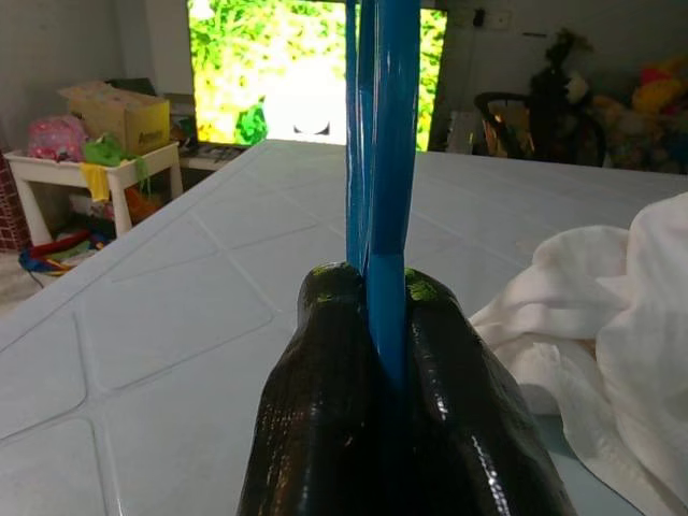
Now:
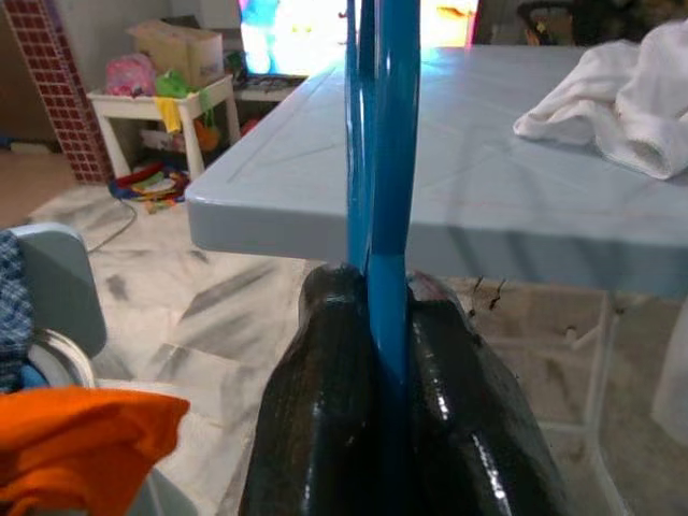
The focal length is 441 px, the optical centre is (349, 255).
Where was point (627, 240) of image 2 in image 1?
out of view
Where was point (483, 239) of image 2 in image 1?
out of view
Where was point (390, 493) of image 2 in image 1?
on the gripper
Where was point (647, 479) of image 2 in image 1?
out of view
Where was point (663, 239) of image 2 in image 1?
out of view
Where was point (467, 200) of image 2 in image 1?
out of view
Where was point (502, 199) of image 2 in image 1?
out of view
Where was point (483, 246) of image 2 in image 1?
out of view
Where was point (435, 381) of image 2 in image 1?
on the gripper
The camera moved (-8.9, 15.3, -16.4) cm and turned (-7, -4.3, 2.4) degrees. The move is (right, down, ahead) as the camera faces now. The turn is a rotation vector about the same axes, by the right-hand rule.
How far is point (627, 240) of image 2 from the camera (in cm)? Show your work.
Same point in image 1: out of view, so can't triangulate
Depth ≈ 23.6 cm
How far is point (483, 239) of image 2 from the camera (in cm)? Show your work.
Same point in image 1: out of view, so can't triangulate
Depth ≈ 24.5 cm
